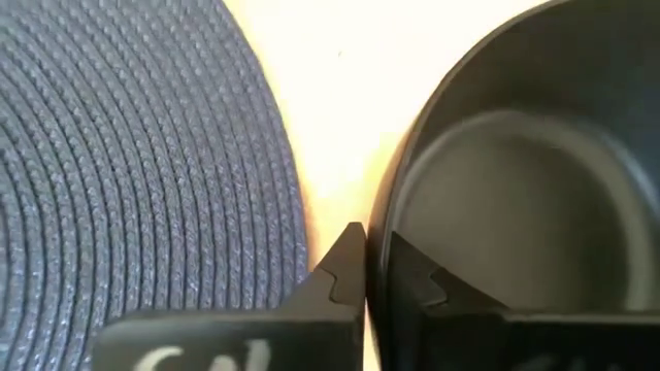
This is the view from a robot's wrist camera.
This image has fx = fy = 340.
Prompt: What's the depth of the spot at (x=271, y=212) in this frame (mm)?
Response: 154

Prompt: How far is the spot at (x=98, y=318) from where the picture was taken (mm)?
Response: 127

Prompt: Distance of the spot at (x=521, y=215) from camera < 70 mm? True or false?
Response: false

